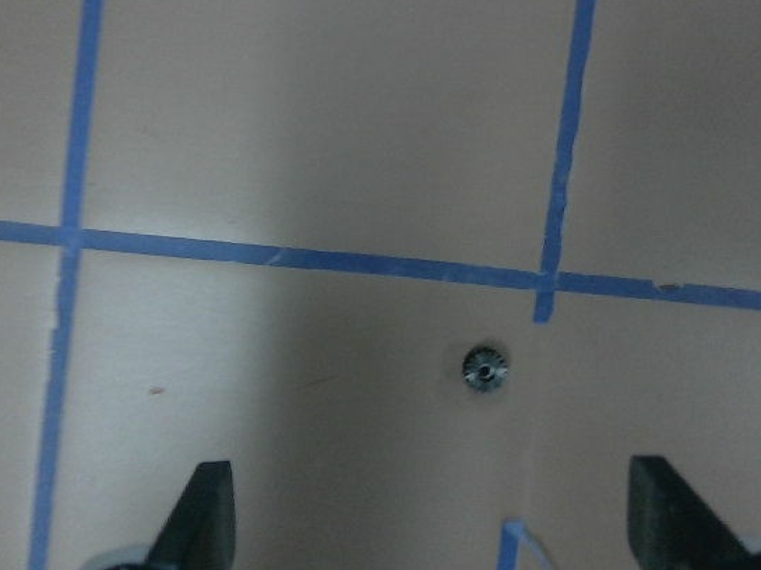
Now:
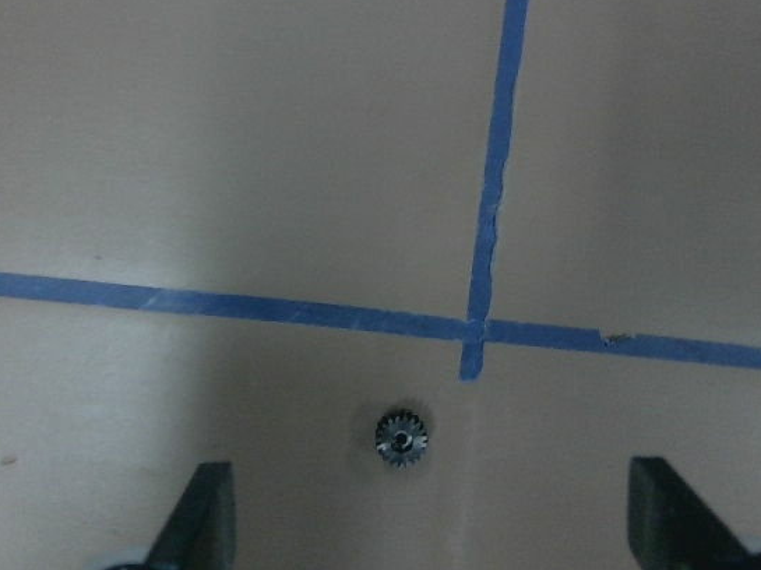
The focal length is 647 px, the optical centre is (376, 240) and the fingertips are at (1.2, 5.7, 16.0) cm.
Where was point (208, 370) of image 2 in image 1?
[323, 316]
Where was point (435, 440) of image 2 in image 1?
[512, 372]
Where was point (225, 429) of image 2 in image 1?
[335, 364]
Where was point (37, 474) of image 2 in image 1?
[180, 402]
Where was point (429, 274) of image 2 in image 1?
[507, 234]
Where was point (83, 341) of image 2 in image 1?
[218, 292]
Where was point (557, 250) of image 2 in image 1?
[618, 213]
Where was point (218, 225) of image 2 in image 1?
[329, 193]
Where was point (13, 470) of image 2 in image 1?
[160, 398]
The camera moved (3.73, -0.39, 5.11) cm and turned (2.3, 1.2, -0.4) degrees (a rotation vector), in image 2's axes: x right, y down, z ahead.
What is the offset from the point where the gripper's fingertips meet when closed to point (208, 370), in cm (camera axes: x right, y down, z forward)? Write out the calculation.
In image 1: (323, 316)
Lens distortion: small
With the camera's turn undone = (323, 316) rotated by (-2.3, -1.2, 0.4) degrees = (308, 342)
Shift in x = 308 − 208 = 100 px
Pixels from centre = 308 − 376 = -68 px
Depth = (focal length × move right − pixels from centre × move ahead) ÷ shift = (647 × 3.73 − (-68) × 5.11) ÷ 100 = (2413.31 − (-347.48)) ÷ 100 = 2760.79 ÷ 100 = 27.6 cm
Right of the camera = (x − centre x) × depth ÷ focal length = (208 − 376) × 27.6 ÷ 647 = -7.2 cm
Down from the camera = (y − centre y) × depth ÷ focal length = (370 − 240) × 27.6 ÷ 647 = 5.5 cm
From the fingertips = (right, down, depth) − fingertips = (-7.2, 5.5, 27.6) − (1.2, 5.7, 16.0) = (-8.4, -0.2, 11.6) cm
Is that point where the fingertips would close? no
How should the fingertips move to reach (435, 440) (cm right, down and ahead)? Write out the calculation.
In image 1: (512, 372)
Lens distortion: small
With the camera's turn undone = (512, 372) rotated by (-2.3, -1.2, 0.4) degrees = (498, 400)
Shift in x = 498 − 435 = 63 px
Pixels from centre = 498 − 376 = 122 px
Depth = (focal length × move right − pixels from centre × move ahead) ÷ shift = (647 × 3.73 − 122 × 5.11) ÷ 63 = (2413.31 − 623.42) ÷ 63 = 1789.89 ÷ 63 = 28.4 cm
Right of the camera = (x − centre x) × depth ÷ focal length = (435 − 376) × 28.4 ÷ 647 = 2.6 cm
Down from the camera = (y − centre y) × depth ÷ focal length = (440 − 240) × 28.4 ÷ 647 = 8.8 cm
From the fingertips = (right, down, depth) − fingertips = (2.6, 8.8, 28.4) − (1.2, 5.7, 16.0) = (1.4, 3.1, 12.4) cm
Is that point where the fingertips would close? no
